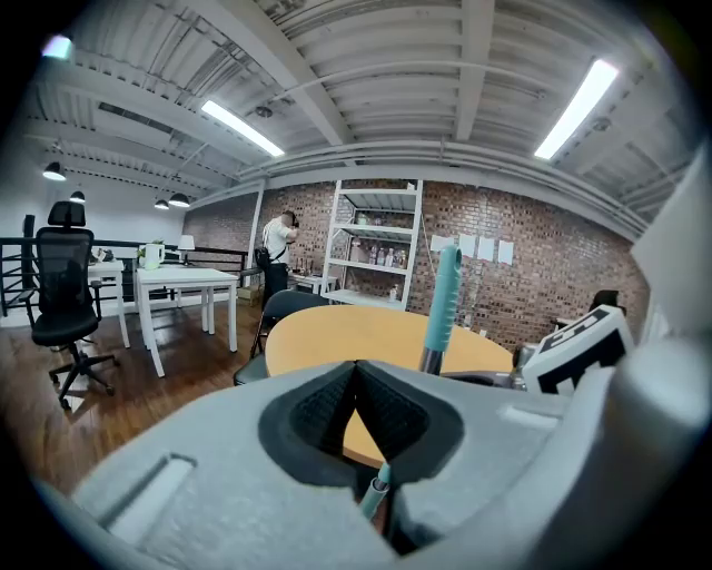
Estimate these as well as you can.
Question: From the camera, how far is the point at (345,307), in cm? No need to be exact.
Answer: Around 103 cm

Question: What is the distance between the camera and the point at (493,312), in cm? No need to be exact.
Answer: Around 194 cm

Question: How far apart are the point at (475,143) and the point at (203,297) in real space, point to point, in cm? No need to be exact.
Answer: Around 392 cm

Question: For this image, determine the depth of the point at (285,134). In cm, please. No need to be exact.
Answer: Around 215 cm

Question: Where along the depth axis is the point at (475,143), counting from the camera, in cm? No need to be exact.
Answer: Around 152 cm

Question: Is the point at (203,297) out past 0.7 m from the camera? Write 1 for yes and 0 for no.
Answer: 1

